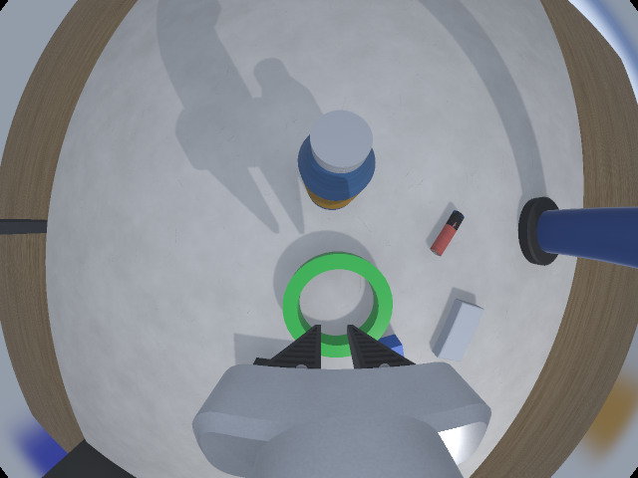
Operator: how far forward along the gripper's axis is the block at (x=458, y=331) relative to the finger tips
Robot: 2.4 inches.
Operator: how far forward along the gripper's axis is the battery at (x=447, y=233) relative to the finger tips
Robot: 2.6 inches.
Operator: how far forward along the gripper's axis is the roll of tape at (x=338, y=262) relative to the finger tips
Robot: 2.2 inches.
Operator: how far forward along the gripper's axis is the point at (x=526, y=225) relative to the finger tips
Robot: 2.5 inches.
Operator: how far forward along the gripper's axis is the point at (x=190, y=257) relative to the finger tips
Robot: 3.2 inches.
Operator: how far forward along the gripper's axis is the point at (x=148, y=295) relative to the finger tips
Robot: 3.2 inches.
